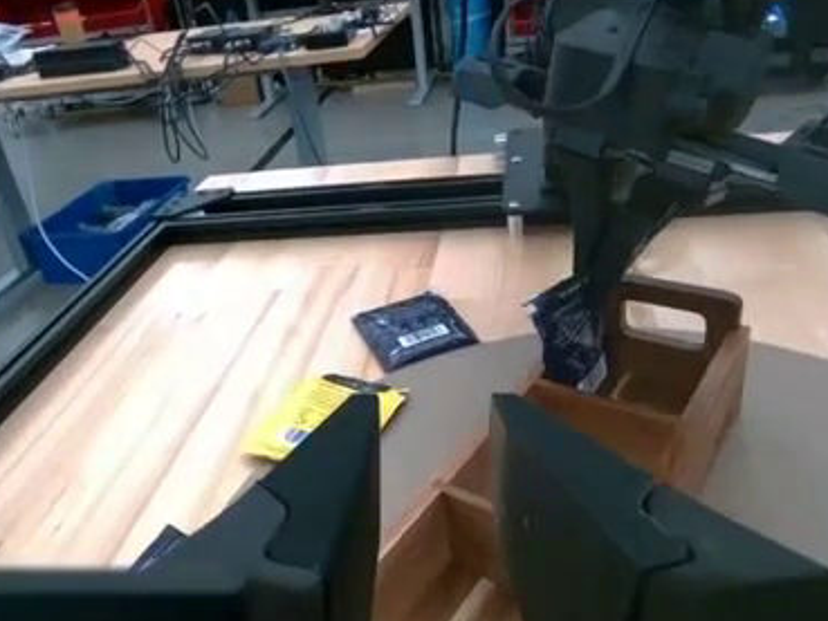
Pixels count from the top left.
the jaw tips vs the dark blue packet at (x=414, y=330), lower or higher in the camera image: Lower.
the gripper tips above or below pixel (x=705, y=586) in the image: Above.
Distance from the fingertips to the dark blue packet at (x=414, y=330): 35.5 cm.
